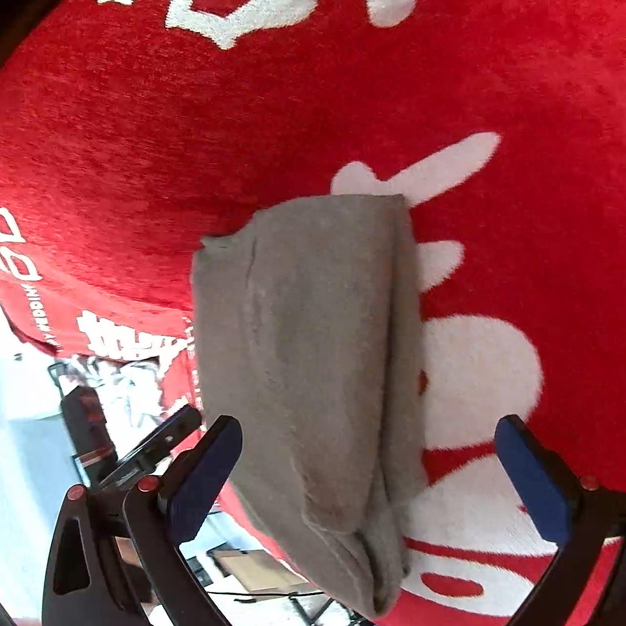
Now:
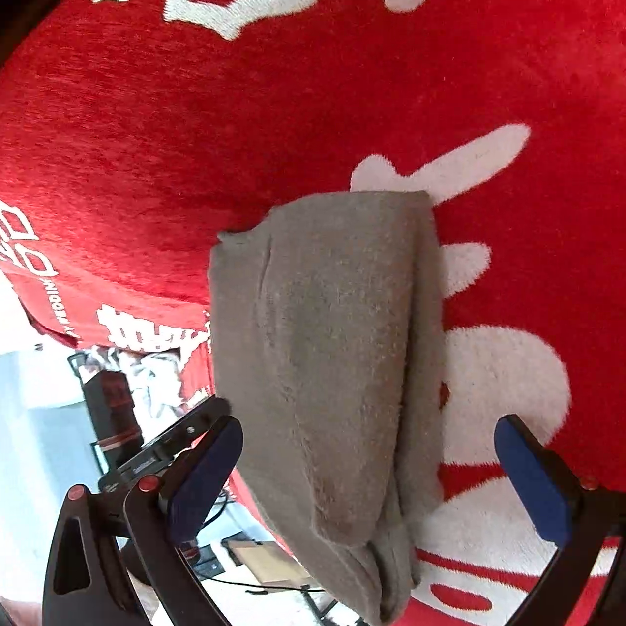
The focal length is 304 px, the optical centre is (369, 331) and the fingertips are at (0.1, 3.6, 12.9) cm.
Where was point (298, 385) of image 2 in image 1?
[286, 379]
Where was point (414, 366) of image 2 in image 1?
[395, 355]
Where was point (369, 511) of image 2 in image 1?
[356, 495]
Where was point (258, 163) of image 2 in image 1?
[245, 169]
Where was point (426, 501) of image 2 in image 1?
[411, 485]
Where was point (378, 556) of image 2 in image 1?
[367, 544]
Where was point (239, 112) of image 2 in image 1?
[228, 118]
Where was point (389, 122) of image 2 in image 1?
[369, 130]
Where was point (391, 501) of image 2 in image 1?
[377, 487]
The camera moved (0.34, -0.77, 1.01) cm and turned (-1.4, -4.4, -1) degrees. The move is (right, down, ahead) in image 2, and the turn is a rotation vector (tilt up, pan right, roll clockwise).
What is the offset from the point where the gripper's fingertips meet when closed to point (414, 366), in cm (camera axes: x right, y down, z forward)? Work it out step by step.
Match in image 1: (395, 355)
Lens distortion: small
With the camera's turn undone = (395, 355) rotated by (1.4, 4.4, 1) degrees = (418, 348)
Parallax in y = 348 - 366 = -18 px
Pixels from centre = 348 - 331 = 17 px
Depth = (focal length × move down - pixels from centre × move ahead) / parallax = (304 × (-0.77) - 17 × 1.01) / (-18) = (-234.08 - 17.17) / (-18) = -251.25 / (-18) = 14.0 cm
Right of the camera = (x - centre x) × depth / focal length = (414 - 369) × 14.0 / 304 = 2.1 cm
Down from the camera = (y - centre y) × depth / focal length = (366 - 331) × 14.0 / 304 = 1.6 cm
From the fingertips = (right, down, depth) - fingertips = (2.1, 1.6, 14.0) - (0.1, 3.6, 12.9) = (2.0, -2.0, 1.1) cm
Would the fingertips close on that exact spot? maybe
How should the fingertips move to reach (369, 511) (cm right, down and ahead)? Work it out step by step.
Match in image 1: (356, 495)
Lens distortion: too large to triangulate
Depth by eye ≈ 12.6 cm
Right of the camera ≈ 0.0 cm
Down from the camera ≈ 8.5 cm
From the fingertips = (right, down, depth) - fingertips = (0.0, 8.5, 12.6) - (0.1, 3.6, 12.9) = (-0.1, 4.9, -0.3) cm
Would the fingertips close on that exact spot? no
